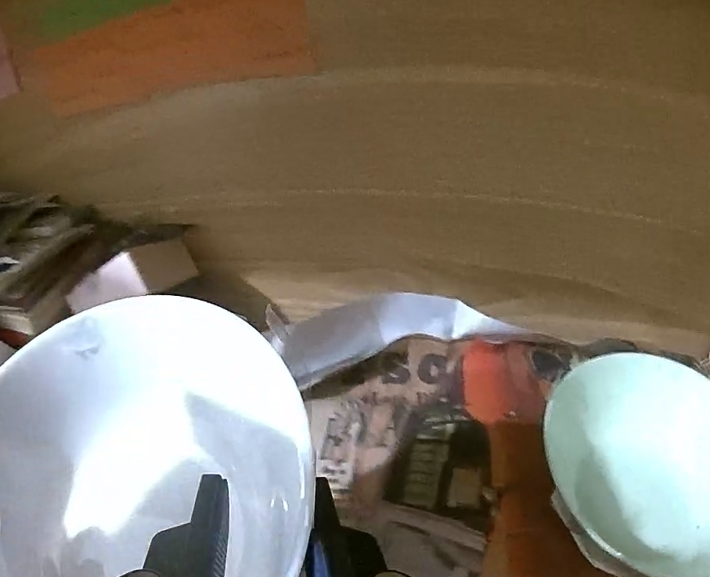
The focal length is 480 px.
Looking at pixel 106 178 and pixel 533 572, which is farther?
pixel 106 178

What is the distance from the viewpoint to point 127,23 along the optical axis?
275 millimetres

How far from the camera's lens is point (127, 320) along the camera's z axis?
0.154 metres

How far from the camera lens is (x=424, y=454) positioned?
0.279 m

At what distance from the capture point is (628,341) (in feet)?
1.114

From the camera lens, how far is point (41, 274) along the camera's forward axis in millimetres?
297

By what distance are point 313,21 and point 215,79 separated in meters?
0.076

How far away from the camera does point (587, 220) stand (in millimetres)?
305

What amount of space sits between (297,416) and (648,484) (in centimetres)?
25.0

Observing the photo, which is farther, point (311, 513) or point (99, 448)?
point (99, 448)

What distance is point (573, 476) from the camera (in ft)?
0.826

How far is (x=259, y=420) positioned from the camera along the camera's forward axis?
134 millimetres

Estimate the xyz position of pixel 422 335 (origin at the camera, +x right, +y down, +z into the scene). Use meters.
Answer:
(0.051, 0.034, 0.366)

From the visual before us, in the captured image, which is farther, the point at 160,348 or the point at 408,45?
the point at 408,45

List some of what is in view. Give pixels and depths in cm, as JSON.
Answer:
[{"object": "newspaper-lined shelf", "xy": [428, 467], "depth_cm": 27.0}]

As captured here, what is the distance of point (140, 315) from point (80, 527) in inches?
3.24

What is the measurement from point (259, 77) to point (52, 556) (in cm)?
28.8

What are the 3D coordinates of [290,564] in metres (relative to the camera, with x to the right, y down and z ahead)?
(-0.012, 0.057, 0.089)
